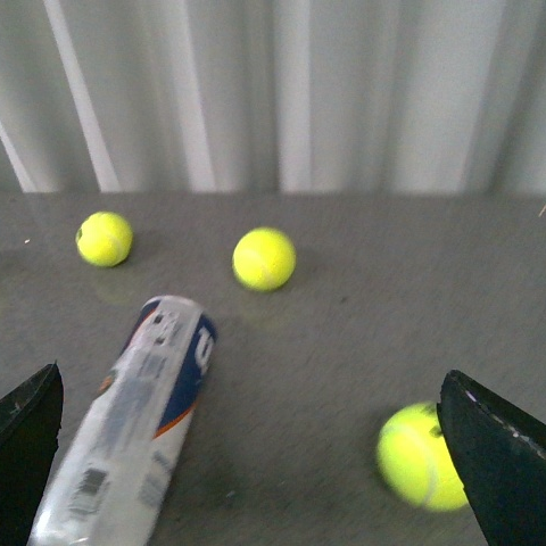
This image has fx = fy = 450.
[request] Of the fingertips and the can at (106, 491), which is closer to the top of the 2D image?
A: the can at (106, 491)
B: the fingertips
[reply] B
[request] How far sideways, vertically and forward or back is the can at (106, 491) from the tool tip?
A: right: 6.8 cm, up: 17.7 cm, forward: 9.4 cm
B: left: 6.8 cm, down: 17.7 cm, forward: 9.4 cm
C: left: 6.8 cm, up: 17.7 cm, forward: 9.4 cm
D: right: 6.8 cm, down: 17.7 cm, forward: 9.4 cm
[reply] B
